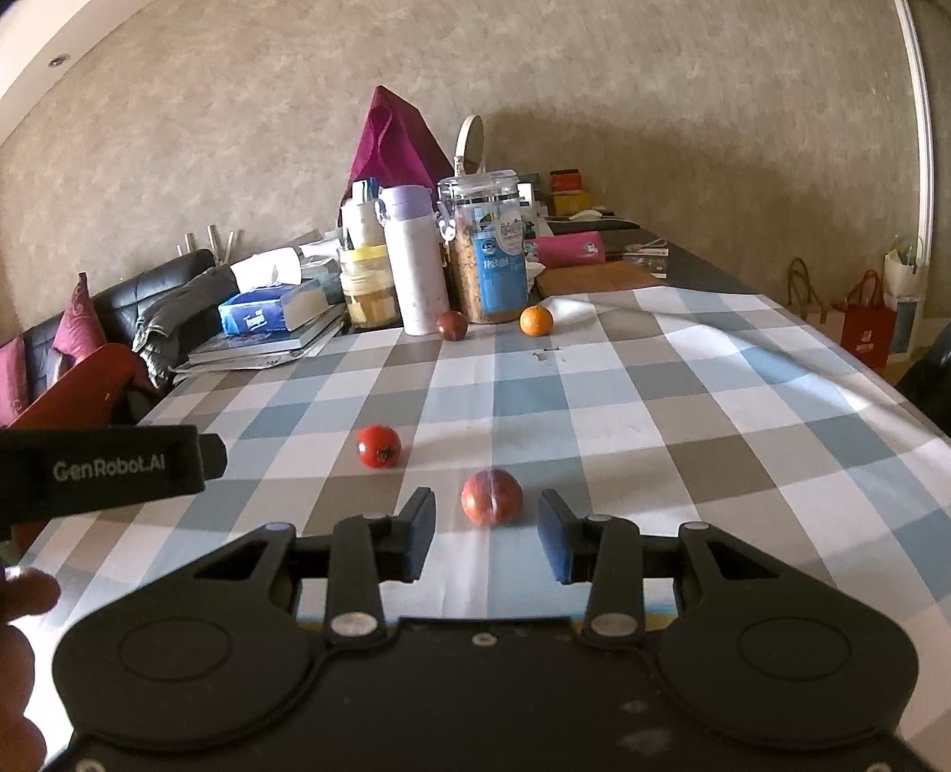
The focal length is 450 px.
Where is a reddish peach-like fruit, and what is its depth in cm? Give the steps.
Pixel: (491, 496)
Endpoints: (461, 503), (522, 491)
Size in pixels = √((522 − 461)² + (503 − 491)²) = 62 px
True size ≈ 3.6 cm
Depth = focal length × true size / size in pixels = 450 × 3.6 / 62 = 26.1 cm
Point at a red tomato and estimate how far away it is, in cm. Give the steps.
Pixel: (378, 446)
Endpoints: (375, 425), (383, 469)
Size in pixels = √((383 − 375)² + (469 − 425)²) = 45 px
True size ≈ 3.3 cm
Depth = focal length × true size / size in pixels = 450 × 3.3 / 45 = 33.0 cm
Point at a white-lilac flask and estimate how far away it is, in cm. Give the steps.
Pixel: (413, 262)
Endpoints: (390, 264), (441, 255)
Size in pixels = √((441 − 390)² + (264 − 255)²) = 52 px
True size ≈ 6.4 cm
Depth = focal length × true size / size in pixels = 450 × 6.4 / 52 = 55.4 cm
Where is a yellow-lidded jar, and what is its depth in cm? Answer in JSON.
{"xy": [368, 285], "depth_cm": 59.1}
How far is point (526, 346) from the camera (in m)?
0.491
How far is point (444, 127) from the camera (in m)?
1.413
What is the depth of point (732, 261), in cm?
157.1
